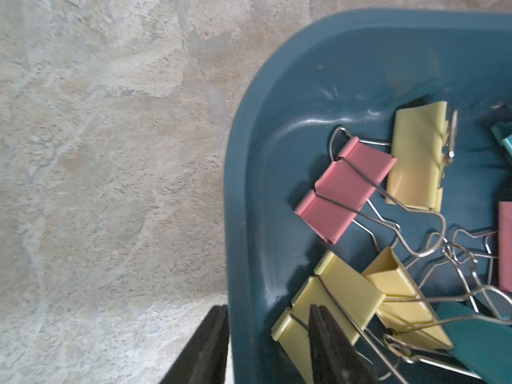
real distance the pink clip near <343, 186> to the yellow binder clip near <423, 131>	4.8 cm
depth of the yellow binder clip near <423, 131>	12.4 cm
